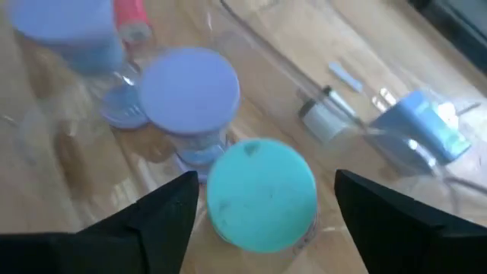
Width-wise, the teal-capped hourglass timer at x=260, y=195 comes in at 4.1 centimeters.
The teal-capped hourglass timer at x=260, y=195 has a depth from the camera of 9.3 centimeters.
